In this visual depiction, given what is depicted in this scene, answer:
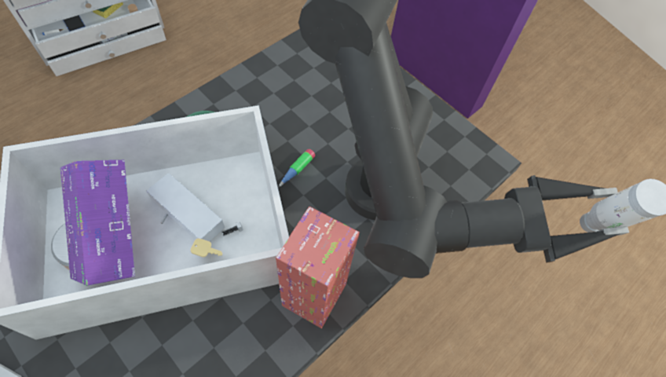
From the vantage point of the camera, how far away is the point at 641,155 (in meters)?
1.997

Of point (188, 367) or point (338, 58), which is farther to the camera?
point (188, 367)

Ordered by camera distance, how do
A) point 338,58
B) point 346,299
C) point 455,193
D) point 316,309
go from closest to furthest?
point 338,58 < point 316,309 < point 346,299 < point 455,193

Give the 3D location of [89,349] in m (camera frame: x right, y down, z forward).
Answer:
(-0.351, 0.231, 0.672)

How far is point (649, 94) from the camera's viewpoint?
2.177 metres

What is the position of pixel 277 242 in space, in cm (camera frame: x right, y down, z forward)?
(-9.1, 8.8, 76.7)

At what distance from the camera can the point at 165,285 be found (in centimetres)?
62.3

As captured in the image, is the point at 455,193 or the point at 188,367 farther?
the point at 455,193

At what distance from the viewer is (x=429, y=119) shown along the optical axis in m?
0.665

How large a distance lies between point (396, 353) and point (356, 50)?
125.6cm

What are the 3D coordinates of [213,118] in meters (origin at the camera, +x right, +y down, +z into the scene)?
(-0.190, -0.112, 0.741)

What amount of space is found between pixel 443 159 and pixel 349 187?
0.202 m

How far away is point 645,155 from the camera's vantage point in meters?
1.999

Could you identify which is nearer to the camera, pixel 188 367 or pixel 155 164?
pixel 188 367

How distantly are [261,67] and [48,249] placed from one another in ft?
1.674

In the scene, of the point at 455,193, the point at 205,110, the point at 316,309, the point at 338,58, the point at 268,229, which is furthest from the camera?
the point at 205,110

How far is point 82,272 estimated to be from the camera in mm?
620

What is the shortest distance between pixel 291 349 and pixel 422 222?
28.5cm

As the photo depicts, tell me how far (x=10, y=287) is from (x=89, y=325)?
0.118 meters

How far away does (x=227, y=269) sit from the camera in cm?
62.9

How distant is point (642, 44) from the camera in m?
2.310

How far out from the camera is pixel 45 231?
75.1cm

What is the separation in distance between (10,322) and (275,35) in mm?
1866
